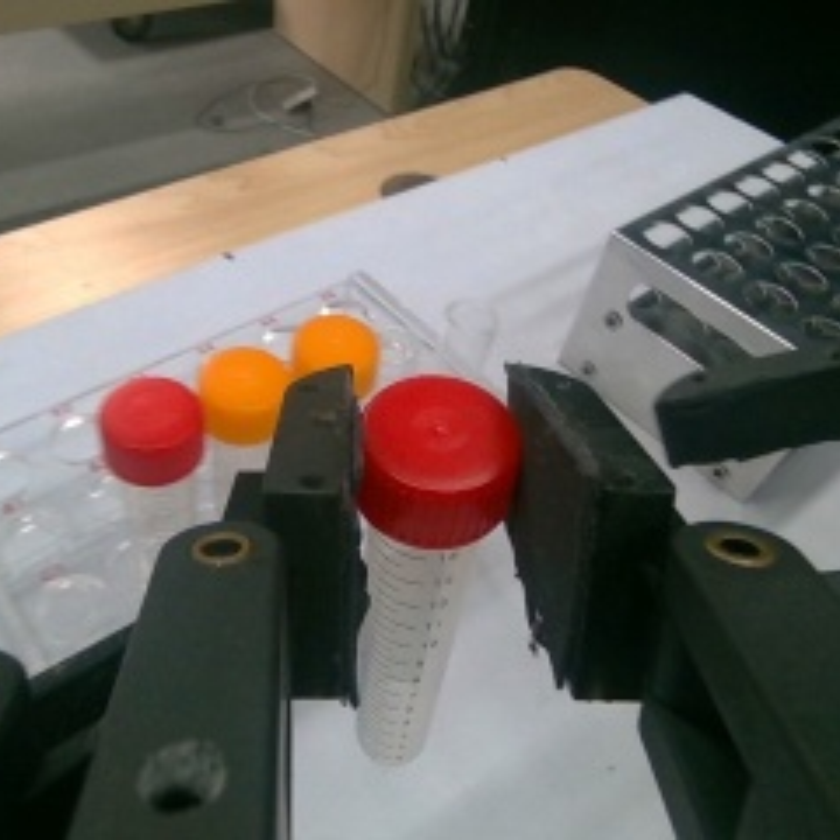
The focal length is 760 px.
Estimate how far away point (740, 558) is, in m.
0.073
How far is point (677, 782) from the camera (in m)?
0.072
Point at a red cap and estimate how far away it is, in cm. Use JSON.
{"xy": [439, 425], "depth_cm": 11.0}
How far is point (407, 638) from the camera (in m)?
0.142
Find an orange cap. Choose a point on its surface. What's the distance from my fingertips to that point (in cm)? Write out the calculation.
Where the fingertips would meet: pixel (417, 470), depth ≈ 11.4 cm
Orange cap: pixel (243, 376), depth ≈ 16.5 cm
Ahead = object depth − fingertip depth = 16.5 − 11.4 = 5.1 cm
Right of the fingertips ≈ -3.3 cm
Down from the fingertips ≈ -1.7 cm
Total distance = √(ahead² + right² + down²) = √(5.1² + (-3.3)² + (-1.7)²) = 6.3 cm
